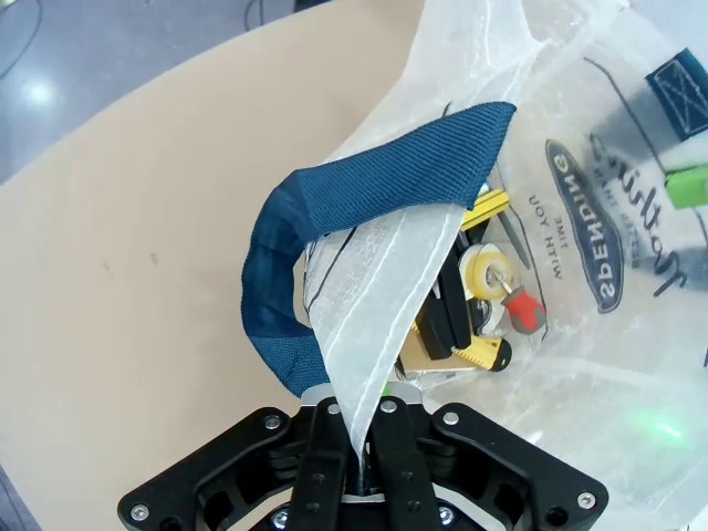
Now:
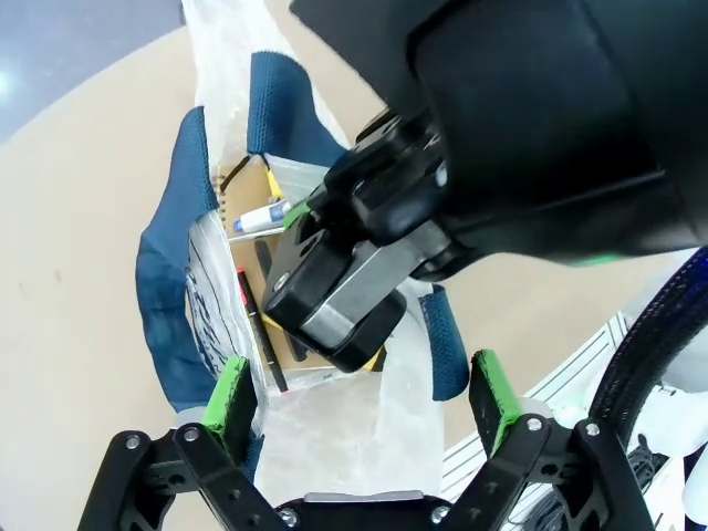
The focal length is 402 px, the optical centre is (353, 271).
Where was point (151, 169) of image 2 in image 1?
[265, 156]
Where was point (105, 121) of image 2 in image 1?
[213, 104]
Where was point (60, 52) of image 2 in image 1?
[117, 58]
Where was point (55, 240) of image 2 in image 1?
[151, 225]
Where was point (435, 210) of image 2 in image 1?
moved
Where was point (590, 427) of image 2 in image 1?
on the gripper
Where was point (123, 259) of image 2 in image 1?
[231, 248]
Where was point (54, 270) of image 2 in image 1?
[148, 257]
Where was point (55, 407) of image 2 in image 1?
[135, 407]
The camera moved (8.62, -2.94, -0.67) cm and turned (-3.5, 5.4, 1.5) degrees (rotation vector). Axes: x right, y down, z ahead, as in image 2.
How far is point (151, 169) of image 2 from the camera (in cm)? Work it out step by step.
Same point in image 1: (265, 156)
Lens distortion: too large to triangulate
Depth ~ 38.3 cm
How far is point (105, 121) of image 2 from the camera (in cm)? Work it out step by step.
Same point in image 1: (213, 104)
Lens distortion: too large to triangulate
Depth ~ 37.0 cm
